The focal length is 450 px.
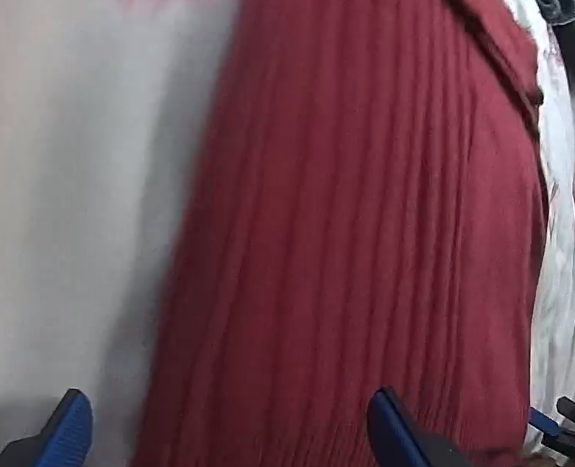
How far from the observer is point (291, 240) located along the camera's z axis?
0.169m

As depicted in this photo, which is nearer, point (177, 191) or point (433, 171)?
point (177, 191)

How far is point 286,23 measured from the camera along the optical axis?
17.1 cm

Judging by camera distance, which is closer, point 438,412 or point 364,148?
point 364,148

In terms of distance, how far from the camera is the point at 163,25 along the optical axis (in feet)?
0.440

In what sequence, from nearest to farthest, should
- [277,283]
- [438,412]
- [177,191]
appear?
[177,191]
[277,283]
[438,412]

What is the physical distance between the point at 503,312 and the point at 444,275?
15.3 cm

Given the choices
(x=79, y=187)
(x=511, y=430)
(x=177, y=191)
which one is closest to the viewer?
(x=79, y=187)

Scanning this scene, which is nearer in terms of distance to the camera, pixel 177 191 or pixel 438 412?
pixel 177 191

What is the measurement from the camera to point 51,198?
0.110 meters

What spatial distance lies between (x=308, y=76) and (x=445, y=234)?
14.7cm

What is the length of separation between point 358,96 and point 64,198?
14.8 centimetres

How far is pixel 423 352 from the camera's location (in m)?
0.255

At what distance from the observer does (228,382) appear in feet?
0.477

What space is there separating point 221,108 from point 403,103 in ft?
0.440

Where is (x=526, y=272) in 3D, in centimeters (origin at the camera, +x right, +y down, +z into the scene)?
(25.8, 3.6, 43.8)

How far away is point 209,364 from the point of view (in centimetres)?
13.9

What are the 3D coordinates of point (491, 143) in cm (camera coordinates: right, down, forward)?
(17.8, -8.0, 36.1)

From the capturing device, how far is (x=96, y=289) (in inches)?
4.68

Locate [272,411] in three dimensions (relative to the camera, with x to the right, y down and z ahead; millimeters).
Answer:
(-5, 67, 161)

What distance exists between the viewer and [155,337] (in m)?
0.133

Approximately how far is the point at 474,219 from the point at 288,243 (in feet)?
0.678

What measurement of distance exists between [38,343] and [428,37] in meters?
0.292
